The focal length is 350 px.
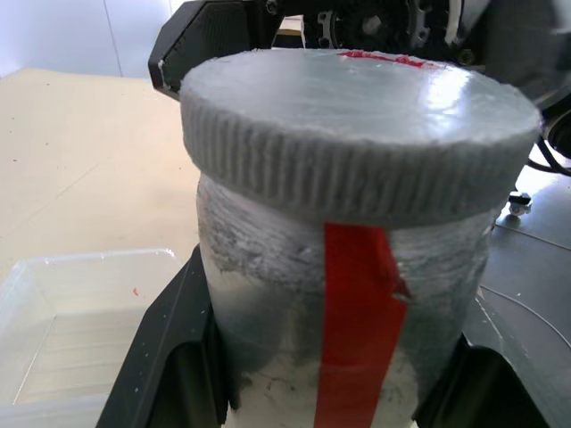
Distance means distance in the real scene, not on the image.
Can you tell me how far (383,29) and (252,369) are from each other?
113 millimetres

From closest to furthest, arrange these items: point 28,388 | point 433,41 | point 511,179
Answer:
point 511,179 → point 433,41 → point 28,388

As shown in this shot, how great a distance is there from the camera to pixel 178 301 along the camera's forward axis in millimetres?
65

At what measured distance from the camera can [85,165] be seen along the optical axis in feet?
1.300

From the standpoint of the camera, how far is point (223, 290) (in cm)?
5.8

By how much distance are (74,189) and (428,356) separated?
1.270ft

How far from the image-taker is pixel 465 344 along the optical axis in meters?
0.059

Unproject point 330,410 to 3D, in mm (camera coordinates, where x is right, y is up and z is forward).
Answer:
(8, -34, 61)

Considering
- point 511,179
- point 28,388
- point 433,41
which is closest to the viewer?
point 511,179

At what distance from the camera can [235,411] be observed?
0.071m

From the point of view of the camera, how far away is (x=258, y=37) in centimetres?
11.0

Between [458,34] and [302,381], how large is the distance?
10.7 cm

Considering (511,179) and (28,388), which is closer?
(511,179)

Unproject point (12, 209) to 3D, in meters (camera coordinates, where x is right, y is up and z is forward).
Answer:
(-0.257, 0.006, 0.327)

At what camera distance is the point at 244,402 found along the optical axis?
2.65 inches

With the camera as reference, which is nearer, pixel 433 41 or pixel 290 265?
pixel 290 265

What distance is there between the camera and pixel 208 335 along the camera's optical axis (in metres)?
0.060

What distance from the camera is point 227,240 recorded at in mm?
55

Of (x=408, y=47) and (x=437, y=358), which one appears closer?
(x=437, y=358)

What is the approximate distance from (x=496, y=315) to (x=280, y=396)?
4.3cm

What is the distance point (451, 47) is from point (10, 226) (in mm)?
360

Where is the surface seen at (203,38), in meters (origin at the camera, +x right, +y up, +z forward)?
(-0.024, 0.052, 0.102)
